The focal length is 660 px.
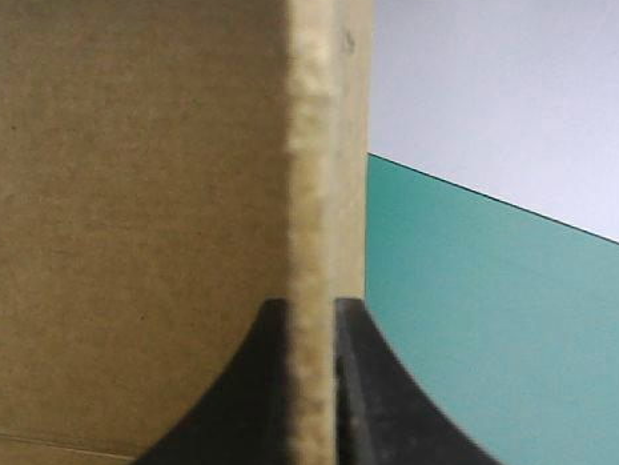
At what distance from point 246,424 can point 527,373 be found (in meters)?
0.44

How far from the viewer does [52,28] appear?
0.16 metres

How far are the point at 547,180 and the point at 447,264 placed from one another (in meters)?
1.15

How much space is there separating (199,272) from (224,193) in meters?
0.02

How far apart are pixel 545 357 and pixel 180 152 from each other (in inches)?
15.55

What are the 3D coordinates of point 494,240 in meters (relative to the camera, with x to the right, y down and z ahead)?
(0.151, 0.006, 0.541)

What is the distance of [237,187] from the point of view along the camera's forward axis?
0.17m

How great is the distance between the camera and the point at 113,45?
162mm

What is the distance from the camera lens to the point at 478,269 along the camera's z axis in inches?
20.79

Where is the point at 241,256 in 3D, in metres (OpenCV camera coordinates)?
(-0.017, 0.006, 0.170)

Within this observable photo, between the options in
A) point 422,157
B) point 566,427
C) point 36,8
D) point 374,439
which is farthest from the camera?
point 422,157

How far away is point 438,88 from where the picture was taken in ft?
5.85

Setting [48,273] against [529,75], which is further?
[529,75]

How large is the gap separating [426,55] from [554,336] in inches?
58.59

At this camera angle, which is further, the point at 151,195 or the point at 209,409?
the point at 151,195

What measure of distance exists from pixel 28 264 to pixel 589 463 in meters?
0.40

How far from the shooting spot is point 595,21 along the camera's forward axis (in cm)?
184.3

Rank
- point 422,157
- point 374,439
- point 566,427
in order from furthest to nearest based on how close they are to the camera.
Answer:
point 422,157, point 566,427, point 374,439

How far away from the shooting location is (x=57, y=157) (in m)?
0.17

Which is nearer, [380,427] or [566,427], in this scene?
[380,427]

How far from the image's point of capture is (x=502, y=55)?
5.962 feet

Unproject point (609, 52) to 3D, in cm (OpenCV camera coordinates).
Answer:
(81.7, -49.1, 177.5)

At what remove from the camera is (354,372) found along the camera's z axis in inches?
3.68
